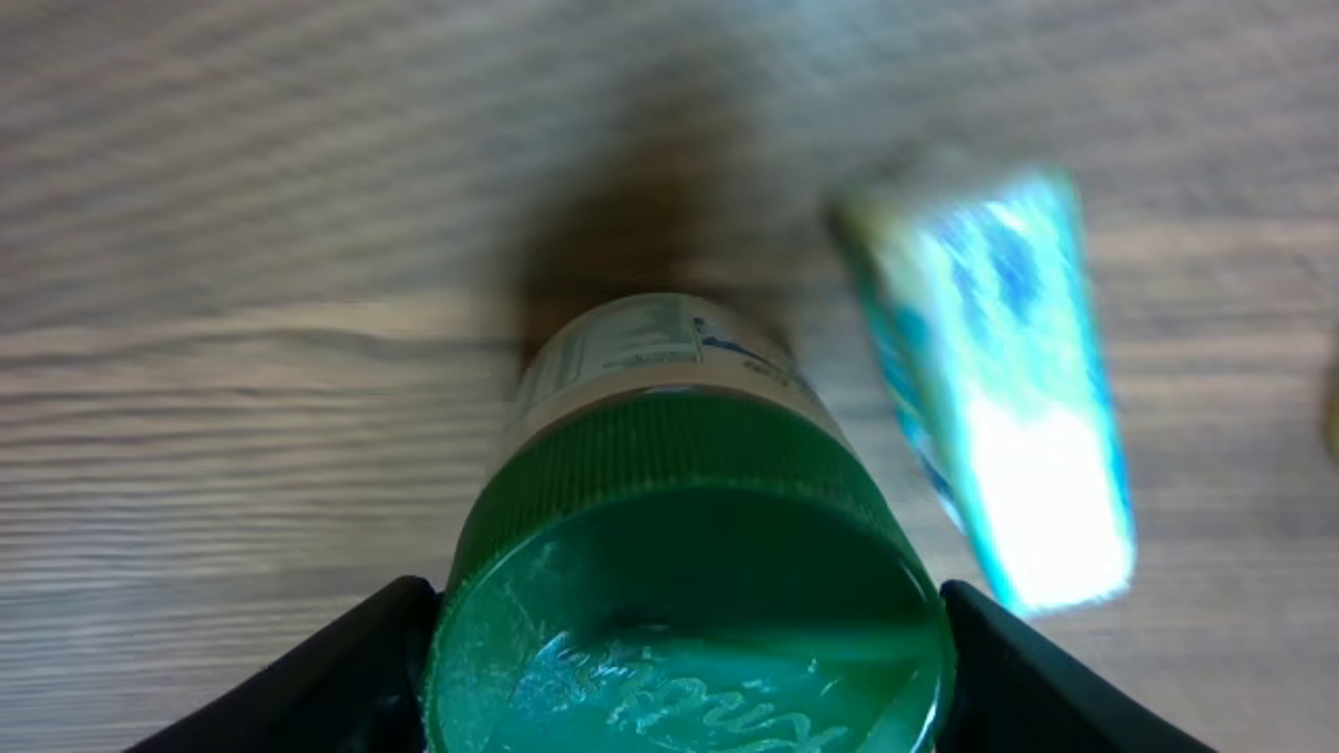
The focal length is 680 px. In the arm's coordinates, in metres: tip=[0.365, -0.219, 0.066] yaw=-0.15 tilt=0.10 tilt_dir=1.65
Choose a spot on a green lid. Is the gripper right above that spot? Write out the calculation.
Green lid: at (695, 609)
Going straight down, the gripper lands at: (665, 618)
Error right in the image ≈ 0.004 m
Error up in the image ≈ 0.015 m
Image right, in the arm's axes = (cos(yaw), sin(yaw)) = (cos(-0.15), sin(-0.15)) = (0.989, -0.149)
Image up, in the arm's axes = (-sin(yaw), cos(yaw)) = (0.149, 0.989)
Move = error right × image right + error up × image up = 0.004 × (0.989, -0.149) + 0.015 × (0.149, 0.989) = (0.006, 0.014) m
Target = tip + move = (0.365, -0.219) + (0.006, 0.014) = (0.371, -0.205) m
Length of the move = √(0.006² + 0.014²) = 0.015 m
Lined up (within 0.02 m)? 0.015 < 0.02, so yes
